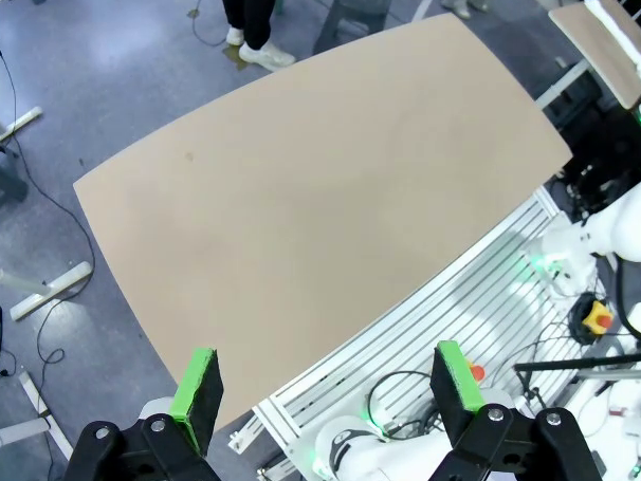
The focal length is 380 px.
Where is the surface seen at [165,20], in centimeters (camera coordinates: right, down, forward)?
(-94.8, -134.7, 195.0)

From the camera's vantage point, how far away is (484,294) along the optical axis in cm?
94.7

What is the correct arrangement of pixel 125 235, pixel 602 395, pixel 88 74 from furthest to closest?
pixel 88 74 > pixel 602 395 > pixel 125 235

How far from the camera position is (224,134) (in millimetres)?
801

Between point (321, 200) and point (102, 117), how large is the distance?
1.575 meters

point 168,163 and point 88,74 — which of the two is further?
point 88,74

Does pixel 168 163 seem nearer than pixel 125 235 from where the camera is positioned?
No

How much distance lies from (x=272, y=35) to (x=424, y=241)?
176.9 cm

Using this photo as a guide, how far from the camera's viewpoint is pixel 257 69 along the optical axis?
1.922m

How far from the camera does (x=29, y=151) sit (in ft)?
5.270

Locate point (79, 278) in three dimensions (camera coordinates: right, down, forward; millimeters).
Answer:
(-1071, 163, 1475)

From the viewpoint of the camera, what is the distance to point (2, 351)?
1.327 meters

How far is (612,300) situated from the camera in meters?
1.915

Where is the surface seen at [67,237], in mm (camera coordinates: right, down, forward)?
(-1190, -21, 1536)

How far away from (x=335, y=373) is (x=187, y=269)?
404 millimetres

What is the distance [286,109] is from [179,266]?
421mm

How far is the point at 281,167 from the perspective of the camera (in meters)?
0.801

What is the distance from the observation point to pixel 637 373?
2.346 ft

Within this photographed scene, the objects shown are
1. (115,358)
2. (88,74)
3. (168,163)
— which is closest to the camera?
(168,163)

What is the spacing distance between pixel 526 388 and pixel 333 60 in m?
0.994

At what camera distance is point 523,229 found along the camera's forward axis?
3.355 ft

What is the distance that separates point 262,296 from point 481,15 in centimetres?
286.5

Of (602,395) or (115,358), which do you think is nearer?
(602,395)
